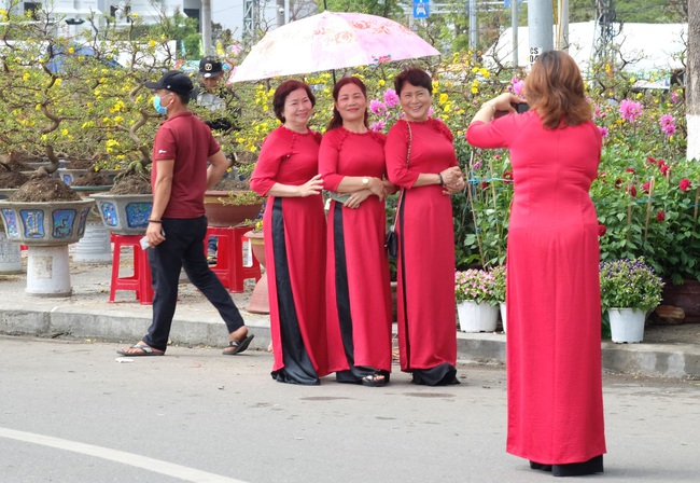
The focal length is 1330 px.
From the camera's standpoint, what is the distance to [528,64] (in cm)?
1109

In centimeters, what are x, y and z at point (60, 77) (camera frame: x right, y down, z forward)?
(-301, -171, 1390)

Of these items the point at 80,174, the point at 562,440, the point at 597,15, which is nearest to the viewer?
the point at 562,440

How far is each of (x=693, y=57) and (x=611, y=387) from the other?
3694mm

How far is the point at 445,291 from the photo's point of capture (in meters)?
7.77

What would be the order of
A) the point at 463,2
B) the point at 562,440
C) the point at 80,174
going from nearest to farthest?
the point at 562,440 → the point at 80,174 → the point at 463,2

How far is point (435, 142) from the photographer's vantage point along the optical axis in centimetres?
767

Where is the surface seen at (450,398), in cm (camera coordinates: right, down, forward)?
(56, 87, 743)

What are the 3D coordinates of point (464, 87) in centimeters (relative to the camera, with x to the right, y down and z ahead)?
(105, -141, 1224)

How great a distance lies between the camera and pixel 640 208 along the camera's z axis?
8984 millimetres

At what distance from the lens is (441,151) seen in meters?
7.66

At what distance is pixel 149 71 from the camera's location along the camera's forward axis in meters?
13.7

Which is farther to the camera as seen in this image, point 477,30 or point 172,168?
point 477,30

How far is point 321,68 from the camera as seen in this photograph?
7.81 m

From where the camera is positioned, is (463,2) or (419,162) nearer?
(419,162)

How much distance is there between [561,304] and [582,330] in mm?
136

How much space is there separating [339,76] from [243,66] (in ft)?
17.1

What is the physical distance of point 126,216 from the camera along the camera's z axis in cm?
1103

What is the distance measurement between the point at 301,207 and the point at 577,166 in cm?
272

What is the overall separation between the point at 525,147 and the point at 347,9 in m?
31.6

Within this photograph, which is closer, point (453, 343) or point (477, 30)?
point (453, 343)

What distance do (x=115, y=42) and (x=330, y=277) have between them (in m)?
6.83

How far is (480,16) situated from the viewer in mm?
51844
